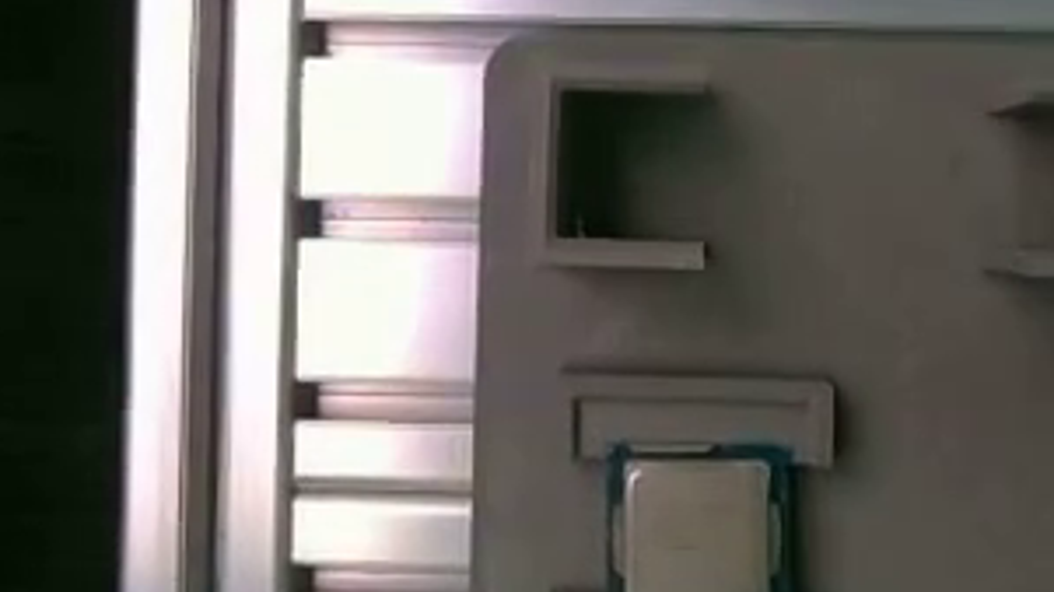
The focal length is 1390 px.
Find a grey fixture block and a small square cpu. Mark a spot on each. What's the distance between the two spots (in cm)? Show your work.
Grey fixture block: at (618, 408), depth ~ 28.7 cm
Small square cpu: at (695, 513), depth ~ 28.2 cm
Gap in the image plane ~ 2.6 cm
Depth gap = 28.7 - 28.2 = 0.5 cm
Total distance = sqrt(gap in the image plane**2 + depth gap**2) = sqrt(2.6**2 + 0.5**2) = 2.6 cm
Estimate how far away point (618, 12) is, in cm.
30.6
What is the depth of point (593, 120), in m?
0.298
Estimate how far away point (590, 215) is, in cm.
29.8
